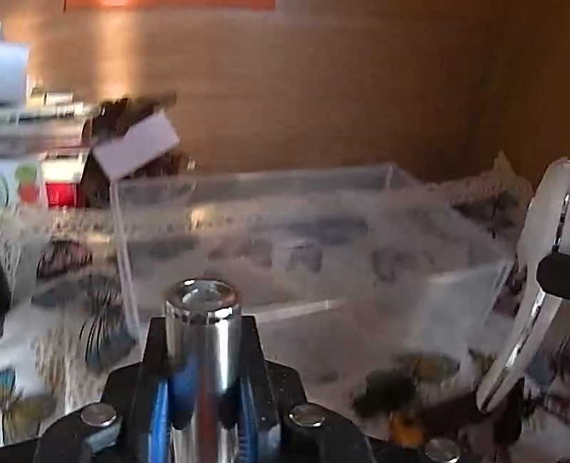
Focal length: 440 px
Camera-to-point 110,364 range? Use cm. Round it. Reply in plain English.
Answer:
From the lens, point 110,364 is about 25 centimeters away.
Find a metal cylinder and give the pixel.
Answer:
202,402
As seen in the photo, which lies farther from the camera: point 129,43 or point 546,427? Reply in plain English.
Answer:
Of the two, point 129,43 and point 546,427, the farther is point 129,43.
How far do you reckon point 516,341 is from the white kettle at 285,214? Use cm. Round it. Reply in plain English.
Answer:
I can't answer that: there isn't a white kettle in the photo.
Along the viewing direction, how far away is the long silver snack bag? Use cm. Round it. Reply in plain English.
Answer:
I can't find the long silver snack bag in this picture.
